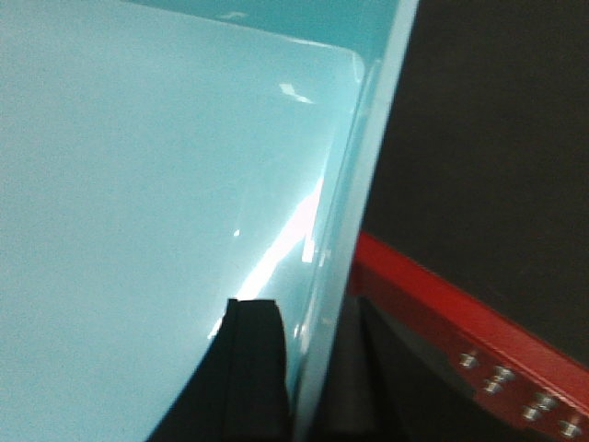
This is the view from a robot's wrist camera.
depth reading for the blue bin at (139,183) = 19.5 cm
lens-to-point (315,85) distance = 19.6 cm
which nearer point (310,379) or point (205,238) = point (310,379)
point (258,282) distance to camera = 17.4 cm
